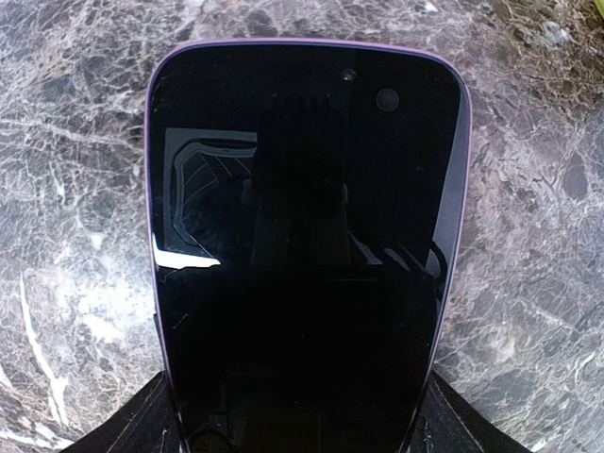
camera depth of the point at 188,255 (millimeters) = 83
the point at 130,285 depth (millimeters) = 90
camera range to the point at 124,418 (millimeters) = 68
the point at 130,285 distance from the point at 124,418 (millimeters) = 40
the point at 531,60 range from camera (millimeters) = 79
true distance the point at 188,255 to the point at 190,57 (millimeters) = 53
